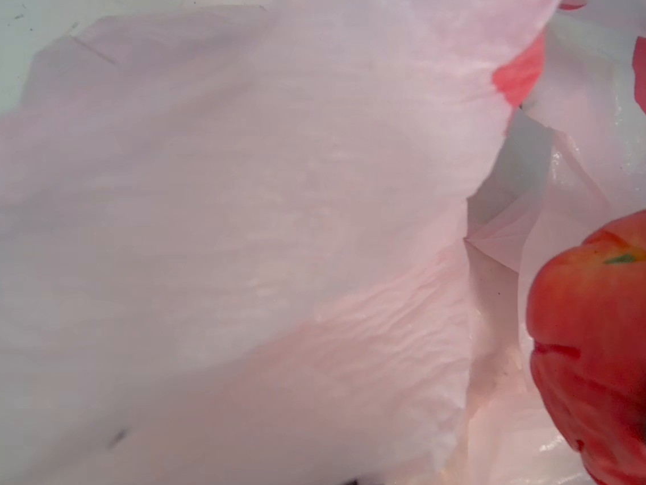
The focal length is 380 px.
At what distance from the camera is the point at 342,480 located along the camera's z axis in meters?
0.14

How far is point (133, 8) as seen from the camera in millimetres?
203

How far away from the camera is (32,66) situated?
0.588 ft

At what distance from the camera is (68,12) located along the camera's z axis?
19.0 cm
